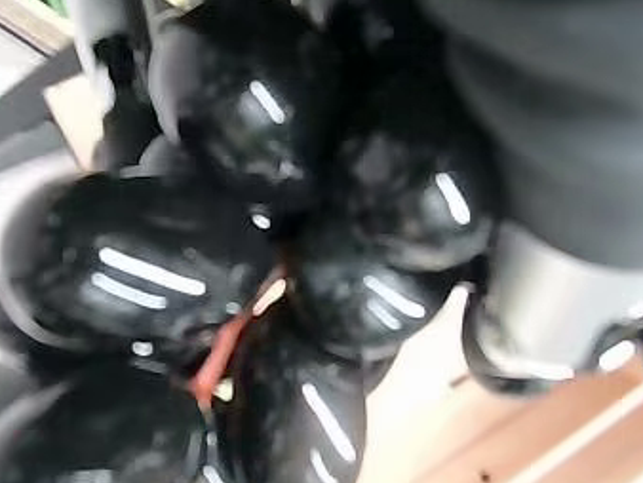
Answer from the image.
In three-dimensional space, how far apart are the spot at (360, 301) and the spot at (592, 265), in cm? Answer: 2.9 centimeters.
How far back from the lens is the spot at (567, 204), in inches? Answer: 2.5 inches.
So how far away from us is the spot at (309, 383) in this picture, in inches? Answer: 3.4 inches.
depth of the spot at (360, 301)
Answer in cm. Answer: 8.1 centimeters.
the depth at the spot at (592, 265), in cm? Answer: 6.9 centimeters.
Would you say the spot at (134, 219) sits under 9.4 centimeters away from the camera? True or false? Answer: True.
